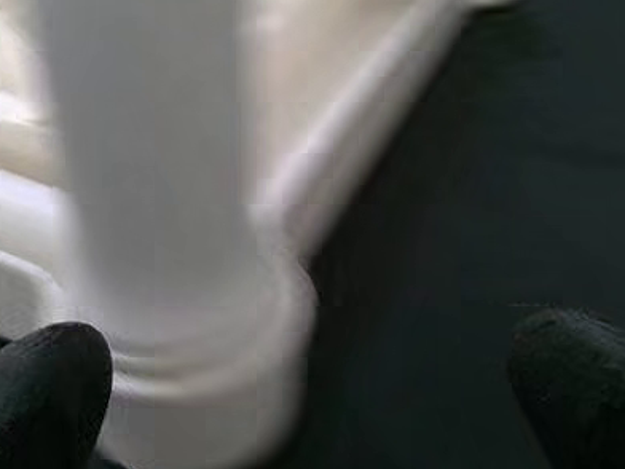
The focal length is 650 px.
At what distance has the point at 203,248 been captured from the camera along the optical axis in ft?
0.40

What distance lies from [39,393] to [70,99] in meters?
0.05

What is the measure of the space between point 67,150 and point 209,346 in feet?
0.15

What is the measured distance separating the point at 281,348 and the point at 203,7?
0.07 meters

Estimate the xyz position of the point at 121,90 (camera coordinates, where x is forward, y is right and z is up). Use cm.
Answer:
(9.8, -2.9, 2.2)

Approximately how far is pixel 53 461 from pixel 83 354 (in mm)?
18

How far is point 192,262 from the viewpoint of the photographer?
0.12m

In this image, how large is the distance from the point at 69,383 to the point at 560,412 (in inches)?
2.53

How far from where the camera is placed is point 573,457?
85mm

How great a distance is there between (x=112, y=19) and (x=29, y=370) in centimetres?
5.1

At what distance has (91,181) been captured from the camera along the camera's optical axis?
0.353 feet

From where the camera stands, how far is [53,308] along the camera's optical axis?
5.35 inches

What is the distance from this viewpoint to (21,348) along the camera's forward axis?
3.24 inches

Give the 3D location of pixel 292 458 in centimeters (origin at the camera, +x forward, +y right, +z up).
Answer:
(15.4, -0.5, -5.5)

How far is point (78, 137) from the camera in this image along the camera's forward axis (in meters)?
0.10

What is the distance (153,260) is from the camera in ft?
0.39

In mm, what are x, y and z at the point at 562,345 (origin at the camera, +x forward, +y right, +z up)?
(88, 33, -15)

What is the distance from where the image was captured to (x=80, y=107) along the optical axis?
3.98 inches
